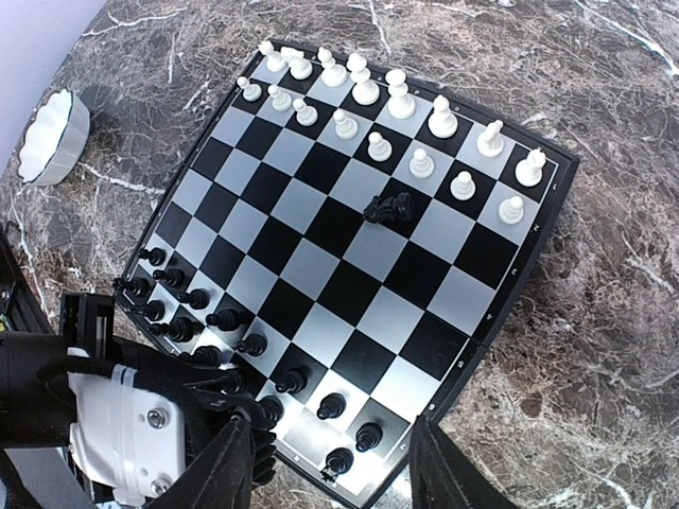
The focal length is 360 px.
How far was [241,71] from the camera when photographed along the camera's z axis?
31.6 cm

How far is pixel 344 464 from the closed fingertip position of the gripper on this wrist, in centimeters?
13.7

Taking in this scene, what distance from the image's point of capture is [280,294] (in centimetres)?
24.4

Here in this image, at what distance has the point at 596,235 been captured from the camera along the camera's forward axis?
20.3cm

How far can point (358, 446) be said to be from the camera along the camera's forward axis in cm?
20.1

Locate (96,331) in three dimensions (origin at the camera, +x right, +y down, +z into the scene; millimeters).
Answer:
(-102, 33, 135)

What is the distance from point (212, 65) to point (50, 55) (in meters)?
0.431

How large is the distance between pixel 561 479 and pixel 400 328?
16.2 centimetres

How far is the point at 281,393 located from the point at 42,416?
155 millimetres

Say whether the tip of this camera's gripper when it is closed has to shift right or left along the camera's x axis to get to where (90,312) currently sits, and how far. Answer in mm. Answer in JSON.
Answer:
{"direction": "left", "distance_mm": 105}

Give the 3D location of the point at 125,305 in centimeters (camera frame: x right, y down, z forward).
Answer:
(-18.0, 4.5, 28.6)

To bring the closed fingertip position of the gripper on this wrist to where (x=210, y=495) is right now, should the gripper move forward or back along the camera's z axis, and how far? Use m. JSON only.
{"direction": "back", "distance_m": 0.031}

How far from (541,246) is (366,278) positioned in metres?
0.114

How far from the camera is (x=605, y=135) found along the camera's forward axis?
0.209 meters

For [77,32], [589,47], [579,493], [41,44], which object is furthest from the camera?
[77,32]

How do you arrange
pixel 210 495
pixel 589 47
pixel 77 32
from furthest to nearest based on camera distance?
1. pixel 77 32
2. pixel 589 47
3. pixel 210 495

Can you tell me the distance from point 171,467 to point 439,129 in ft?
0.765

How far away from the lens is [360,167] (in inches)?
9.56

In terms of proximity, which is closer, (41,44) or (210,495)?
(210,495)

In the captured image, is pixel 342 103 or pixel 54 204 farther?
pixel 54 204

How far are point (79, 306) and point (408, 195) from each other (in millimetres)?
192

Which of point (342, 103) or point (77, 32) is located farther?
point (77, 32)

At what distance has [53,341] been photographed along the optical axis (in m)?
0.129

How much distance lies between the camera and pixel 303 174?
25.5 cm

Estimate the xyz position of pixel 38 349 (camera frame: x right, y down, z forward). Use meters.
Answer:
(-0.124, 0.040, 0.118)

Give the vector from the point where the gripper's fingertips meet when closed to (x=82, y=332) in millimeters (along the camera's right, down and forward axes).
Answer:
(-109, -18, 39)

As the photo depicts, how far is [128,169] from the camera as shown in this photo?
341 mm
